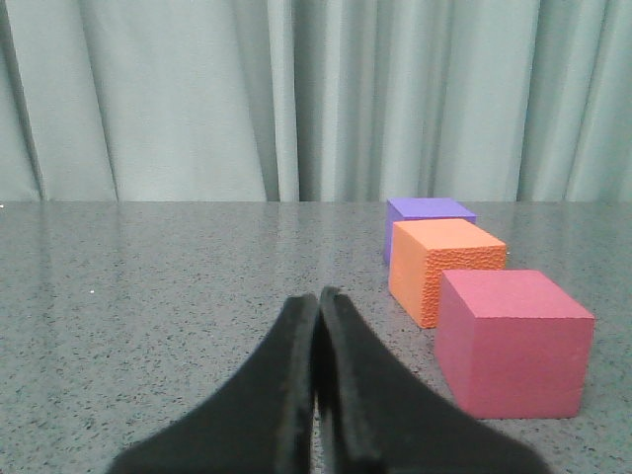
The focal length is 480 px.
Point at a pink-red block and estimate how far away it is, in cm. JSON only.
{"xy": [514, 338], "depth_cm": 24.0}
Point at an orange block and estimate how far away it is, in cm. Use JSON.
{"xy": [433, 246], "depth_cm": 33.0}
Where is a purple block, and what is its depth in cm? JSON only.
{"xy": [400, 207], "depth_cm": 42.6}
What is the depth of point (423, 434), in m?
0.063
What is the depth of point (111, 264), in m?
0.445
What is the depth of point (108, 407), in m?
0.258
